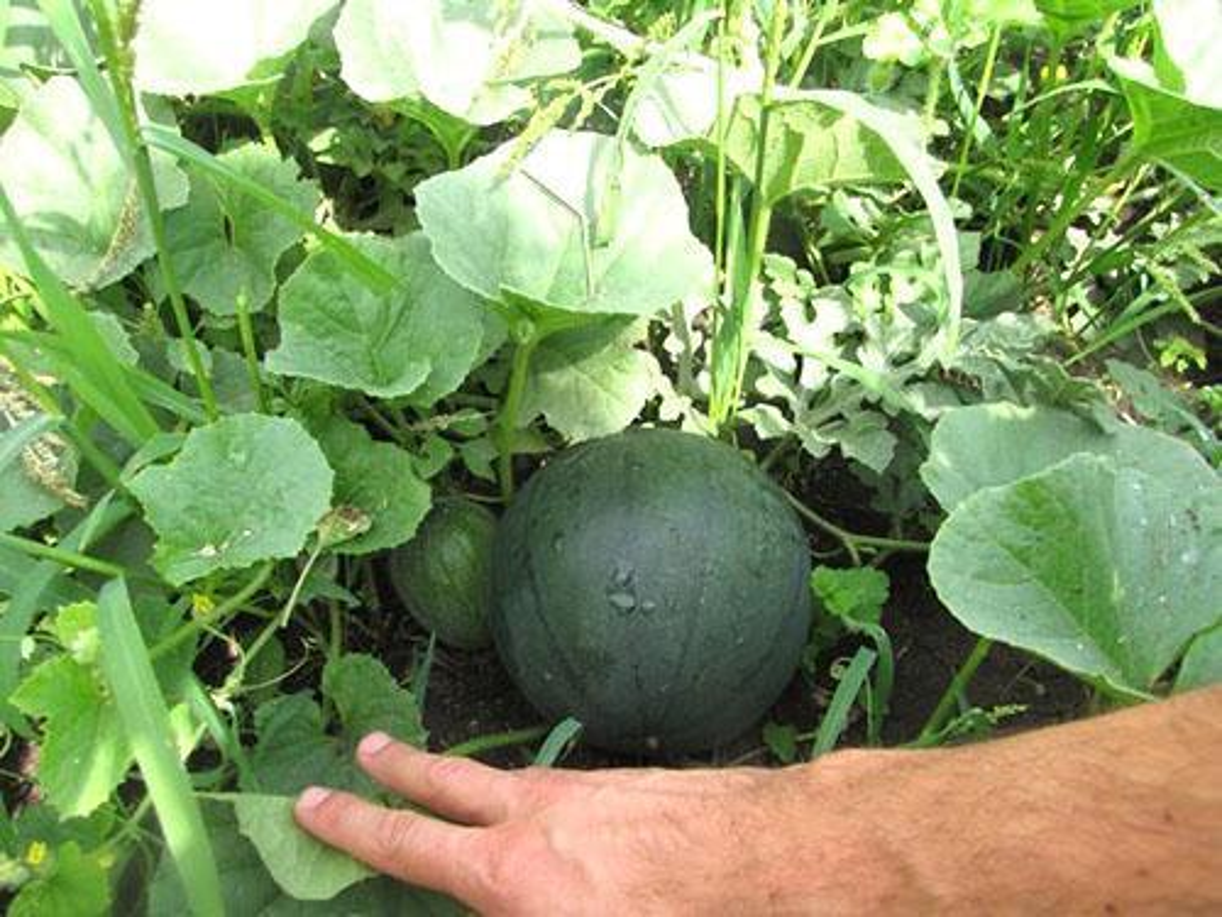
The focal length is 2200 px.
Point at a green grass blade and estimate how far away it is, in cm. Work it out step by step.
Pixel: (922, 189)
Edge pixels: (854, 94), (956, 348)
Apparent span = sqrt((956 - 854)^2 + (348 - 94)^2) = 274 px
Real span ≈ 12.9 cm
Distance = focal length * real span / apparent span = 2200 * 12.9 / 274 = 103.6 cm
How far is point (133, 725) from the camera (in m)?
0.885
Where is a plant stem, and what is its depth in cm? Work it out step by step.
Pixel: (978, 103)
Edge pixels: (951, 196), (998, 25)
Apparent span = sqrt((998 - 951)^2 + (196 - 25)^2) = 177 px
Real span ≈ 9.6 cm
Distance = focal length * real span / apparent span = 2200 * 9.6 / 177 = 119.3 cm
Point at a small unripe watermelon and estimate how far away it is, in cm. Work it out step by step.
Pixel: (651, 590)
Edge pixels: (543, 468), (761, 715)
Apparent span = sqrt((761 - 543)^2 + (715 - 468)^2) = 329 px
Real span ≈ 15.9 cm
Distance = focal length * real span / apparent span = 2200 * 15.9 / 329 = 106.3 cm
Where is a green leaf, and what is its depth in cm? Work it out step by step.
Pixel: (565, 228)
Edge pixels: (416, 201), (707, 250)
Apparent span = sqrt((707 - 416)^2 + (250 - 201)^2) = 295 px
Real span ≈ 14.5 cm
Distance = focal length * real span / apparent span = 2200 * 14.5 / 295 = 108.1 cm
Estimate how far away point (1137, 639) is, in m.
0.995
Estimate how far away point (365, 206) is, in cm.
126.6
